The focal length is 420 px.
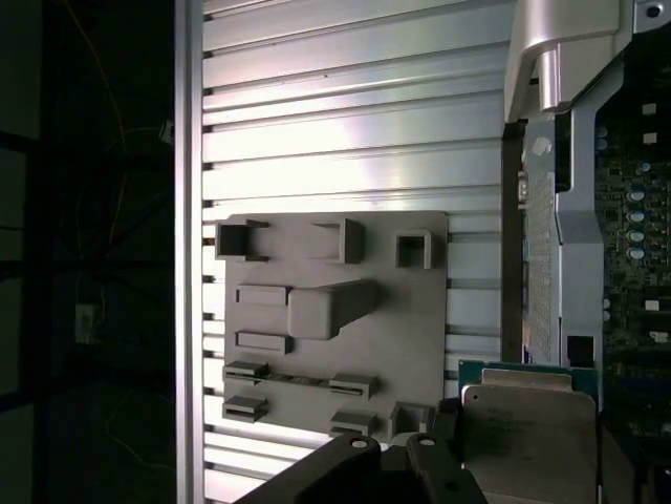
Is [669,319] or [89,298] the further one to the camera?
[89,298]

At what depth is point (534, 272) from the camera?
0.758 feet

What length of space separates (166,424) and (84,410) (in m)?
0.37

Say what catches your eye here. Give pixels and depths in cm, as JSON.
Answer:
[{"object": "cpu", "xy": [529, 431], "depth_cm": 14.5}, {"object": "ribbed metal table", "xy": [346, 117], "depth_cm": 34.4}]

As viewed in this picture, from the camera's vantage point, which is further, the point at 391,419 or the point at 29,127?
the point at 29,127

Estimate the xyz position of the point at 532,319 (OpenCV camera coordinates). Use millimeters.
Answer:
(114, 34, 236)

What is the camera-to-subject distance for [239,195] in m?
0.38

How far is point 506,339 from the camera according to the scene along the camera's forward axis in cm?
28.2

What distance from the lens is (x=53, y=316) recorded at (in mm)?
1545

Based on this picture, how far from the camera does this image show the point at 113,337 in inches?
57.38

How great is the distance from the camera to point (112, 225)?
145.0 cm

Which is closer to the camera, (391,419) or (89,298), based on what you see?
(391,419)

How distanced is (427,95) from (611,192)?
0.15m

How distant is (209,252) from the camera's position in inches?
15.16

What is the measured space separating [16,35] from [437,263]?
179.4cm

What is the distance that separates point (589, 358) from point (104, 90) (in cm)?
171.3

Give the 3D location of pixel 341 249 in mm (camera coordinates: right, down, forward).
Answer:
(6, -8, 307)

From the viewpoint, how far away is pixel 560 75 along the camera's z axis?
16.6 centimetres
